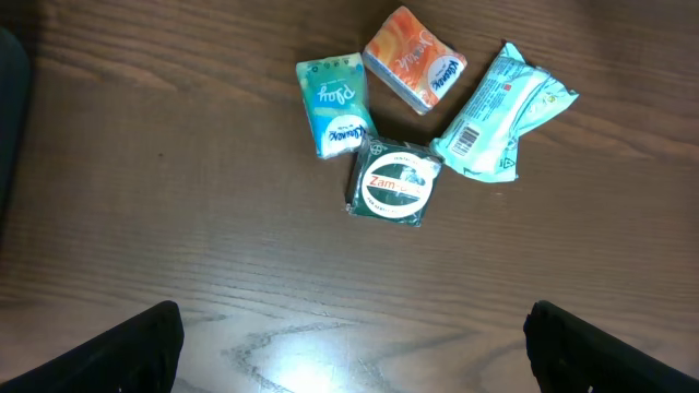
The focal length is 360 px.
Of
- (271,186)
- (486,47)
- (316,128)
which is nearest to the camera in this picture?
(316,128)

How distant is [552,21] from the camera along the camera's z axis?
334 mm

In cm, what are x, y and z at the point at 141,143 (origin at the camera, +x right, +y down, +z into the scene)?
(-17.2, -4.4, 28.7)

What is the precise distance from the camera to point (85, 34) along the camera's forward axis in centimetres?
28.2

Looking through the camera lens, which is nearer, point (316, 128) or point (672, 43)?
point (316, 128)

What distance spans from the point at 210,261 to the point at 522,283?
0.28 m

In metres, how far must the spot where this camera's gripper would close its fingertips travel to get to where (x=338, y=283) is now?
0.22

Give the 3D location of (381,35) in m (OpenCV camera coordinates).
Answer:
(0.023, -0.129, 0.282)

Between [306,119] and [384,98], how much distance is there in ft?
0.23

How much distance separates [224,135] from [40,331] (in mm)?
211

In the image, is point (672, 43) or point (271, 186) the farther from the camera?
point (672, 43)

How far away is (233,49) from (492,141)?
22.8 cm

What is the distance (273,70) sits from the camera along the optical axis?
11.85 inches

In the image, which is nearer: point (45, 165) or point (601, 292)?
point (45, 165)

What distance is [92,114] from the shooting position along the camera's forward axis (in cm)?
28.3

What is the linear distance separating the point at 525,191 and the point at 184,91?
0.32 m

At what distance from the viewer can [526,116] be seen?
29.2cm

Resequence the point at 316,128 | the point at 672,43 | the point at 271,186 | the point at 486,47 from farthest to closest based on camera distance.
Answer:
the point at 672,43 → the point at 486,47 → the point at 271,186 → the point at 316,128

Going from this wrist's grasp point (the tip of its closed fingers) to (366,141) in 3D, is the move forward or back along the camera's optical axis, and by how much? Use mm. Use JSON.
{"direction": "forward", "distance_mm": 177}

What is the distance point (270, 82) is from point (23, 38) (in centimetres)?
19.2

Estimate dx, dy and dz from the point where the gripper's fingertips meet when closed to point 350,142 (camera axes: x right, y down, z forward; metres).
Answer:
(-0.001, -0.077, 0.184)

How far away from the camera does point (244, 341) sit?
0.980 feet

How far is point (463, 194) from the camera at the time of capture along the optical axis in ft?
1.06

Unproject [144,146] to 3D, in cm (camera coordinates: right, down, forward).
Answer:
(-17.0, -4.1, 28.8)

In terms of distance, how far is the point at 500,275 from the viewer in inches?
12.91

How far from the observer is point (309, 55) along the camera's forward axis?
30.5cm

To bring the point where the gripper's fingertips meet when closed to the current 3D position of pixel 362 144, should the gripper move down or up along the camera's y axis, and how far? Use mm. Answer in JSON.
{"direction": "up", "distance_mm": 75}
